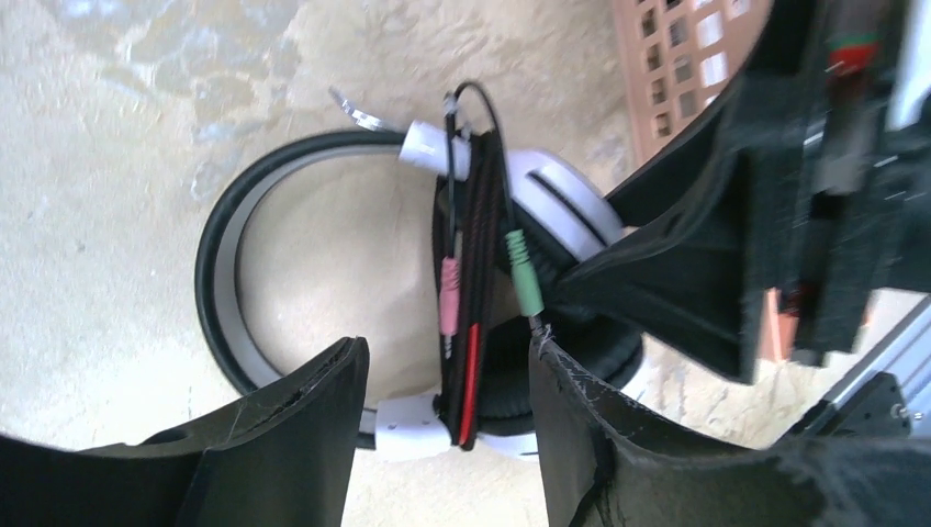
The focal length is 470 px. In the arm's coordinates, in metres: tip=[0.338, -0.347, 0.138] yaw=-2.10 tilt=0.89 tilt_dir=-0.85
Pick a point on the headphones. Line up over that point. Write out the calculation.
Headphones: at (567, 219)
Going straight down, the gripper lands at: (378, 312)
Error right in the image ≈ 0.061 m
Error up in the image ≈ 0.045 m
Image right, in the arm's axes = (cos(yaw), sin(yaw)) = (cos(-2.10), sin(-2.10)) = (-0.505, -0.863)
Image up, in the arm's axes = (-sin(yaw), cos(yaw)) = (0.863, -0.505)
Move = error right × image right + error up × image up = 0.061 × (-0.505, -0.863) + 0.045 × (0.863, -0.505) = (0.008, -0.075) m
Target = tip + move = (0.338, -0.347) + (0.008, -0.075) = (0.346, -0.422) m
Length of the move = √(0.008² + (-0.075)²) = 0.075 m
Lined up to begin with (within 0.02 m)? 0.075 ≥ 0.02, so no
